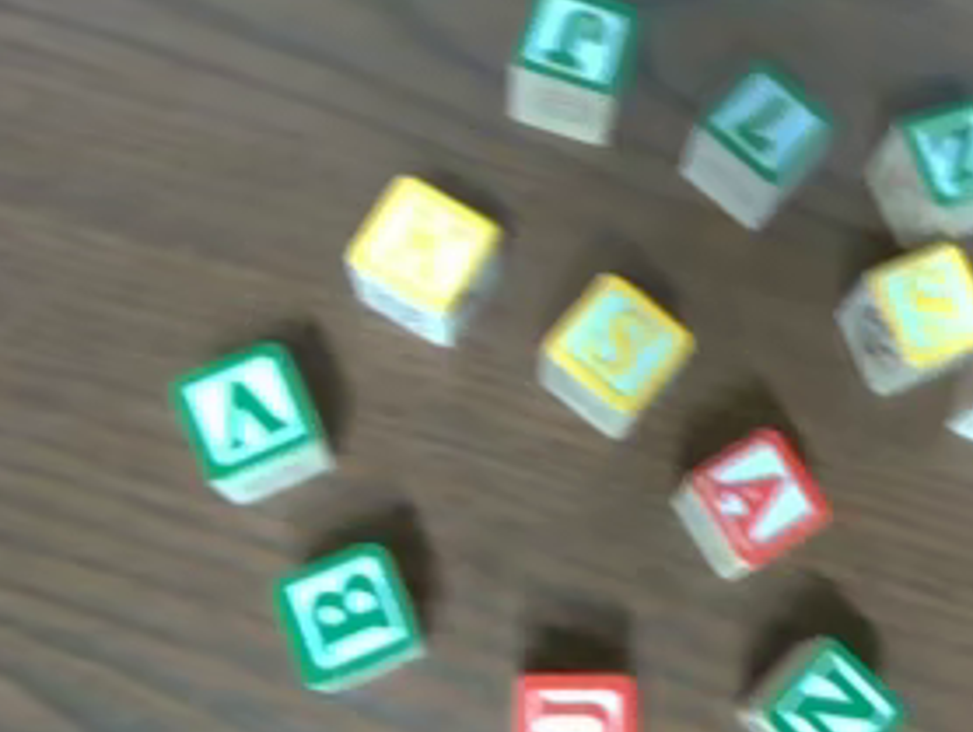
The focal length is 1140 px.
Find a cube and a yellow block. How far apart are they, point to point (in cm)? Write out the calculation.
Cube: pixel (617, 344), depth ≈ 31.1 cm
Yellow block: pixel (929, 292), depth ≈ 32.6 cm
Gap in the image plane ≈ 9.1 cm
Depth gap = 32.6 - 31.1 = 1.5 cm
Distance = √(gap in the image plane² + depth gap²) = √(9.1² + 1.5²) = 9.2 cm
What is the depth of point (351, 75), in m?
0.346
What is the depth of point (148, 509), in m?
0.318
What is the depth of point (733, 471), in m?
0.310
